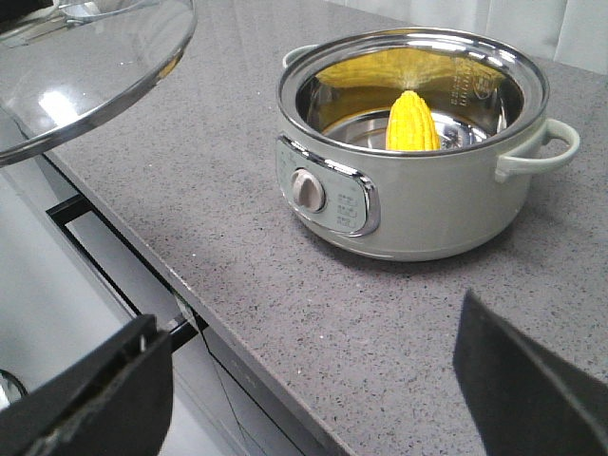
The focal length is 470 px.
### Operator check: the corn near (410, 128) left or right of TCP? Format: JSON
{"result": "right"}

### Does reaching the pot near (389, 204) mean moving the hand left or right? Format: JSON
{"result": "right"}

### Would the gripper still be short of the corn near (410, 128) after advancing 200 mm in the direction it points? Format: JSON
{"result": true}

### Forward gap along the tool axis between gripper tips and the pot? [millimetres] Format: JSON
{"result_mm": 253}

